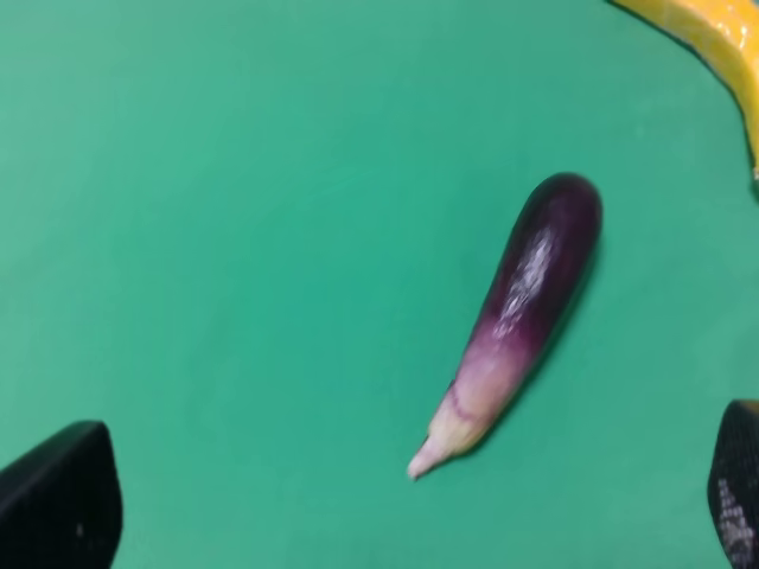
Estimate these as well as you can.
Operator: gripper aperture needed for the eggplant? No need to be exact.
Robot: approx. 0.03 m
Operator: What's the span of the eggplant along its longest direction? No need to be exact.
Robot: approx. 0.15 m
